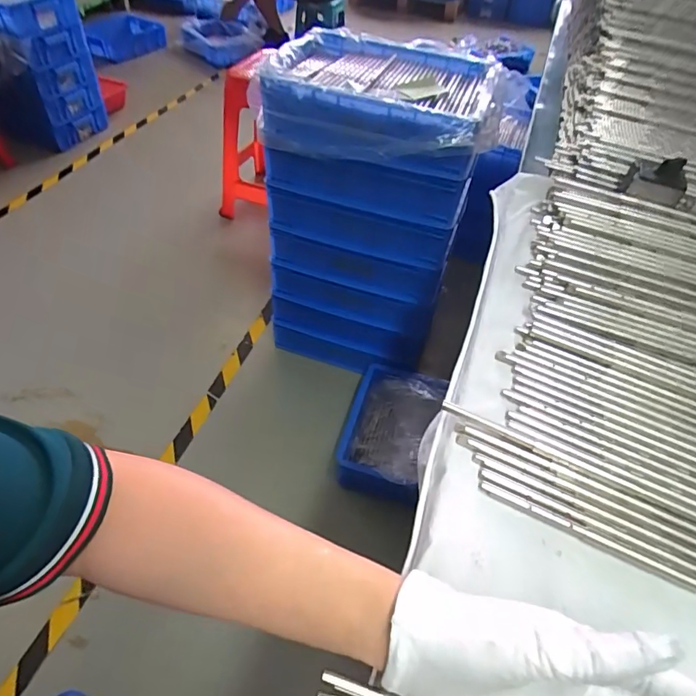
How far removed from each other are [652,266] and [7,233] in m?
2.016

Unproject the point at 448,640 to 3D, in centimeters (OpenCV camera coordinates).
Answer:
(4.6, 13.4, 22.5)

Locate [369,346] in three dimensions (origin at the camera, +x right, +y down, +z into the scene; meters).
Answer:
(0.055, -0.004, 1.248)

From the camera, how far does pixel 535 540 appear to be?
328 millimetres

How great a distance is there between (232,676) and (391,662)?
0.822 meters

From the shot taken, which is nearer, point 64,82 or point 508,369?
point 508,369

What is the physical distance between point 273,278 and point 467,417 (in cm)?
90.3

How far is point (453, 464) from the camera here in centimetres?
36.1

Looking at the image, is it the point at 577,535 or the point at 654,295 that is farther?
the point at 654,295

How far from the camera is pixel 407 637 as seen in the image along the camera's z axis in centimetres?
23.4

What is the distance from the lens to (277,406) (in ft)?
4.095

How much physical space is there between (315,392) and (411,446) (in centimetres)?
32.1

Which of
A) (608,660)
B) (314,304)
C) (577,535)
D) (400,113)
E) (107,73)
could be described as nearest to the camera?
(608,660)

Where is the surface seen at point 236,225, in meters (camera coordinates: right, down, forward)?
(-0.434, -0.477, 1.921)

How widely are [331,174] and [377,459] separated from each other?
589mm

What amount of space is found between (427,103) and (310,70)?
0.857 ft

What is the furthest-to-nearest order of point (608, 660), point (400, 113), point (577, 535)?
point (400, 113)
point (577, 535)
point (608, 660)

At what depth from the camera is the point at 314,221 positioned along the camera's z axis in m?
1.049

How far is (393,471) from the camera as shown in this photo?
1022 mm

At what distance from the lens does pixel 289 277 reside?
1187 mm

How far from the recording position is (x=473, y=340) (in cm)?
45.1

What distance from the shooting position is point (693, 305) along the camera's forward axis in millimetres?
465

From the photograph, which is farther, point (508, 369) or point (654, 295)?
point (654, 295)
